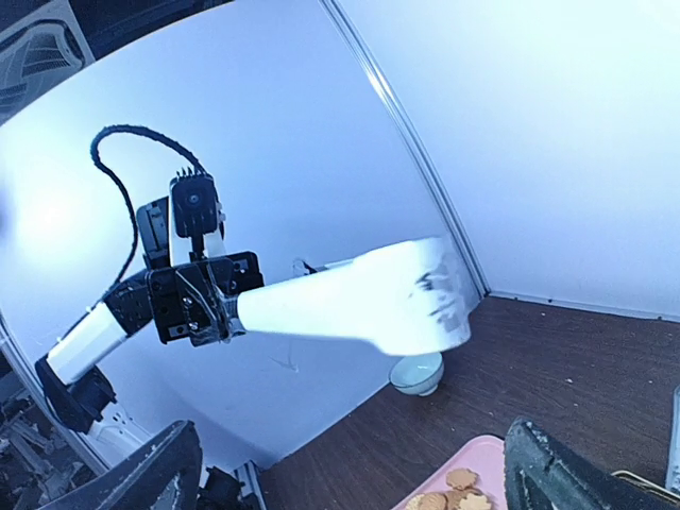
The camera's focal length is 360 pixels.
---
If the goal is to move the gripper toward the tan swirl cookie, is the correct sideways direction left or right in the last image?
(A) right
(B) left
(A)
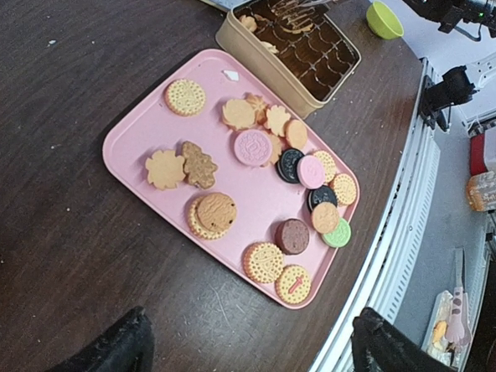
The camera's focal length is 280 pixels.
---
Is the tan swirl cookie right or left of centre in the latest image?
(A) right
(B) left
(B)
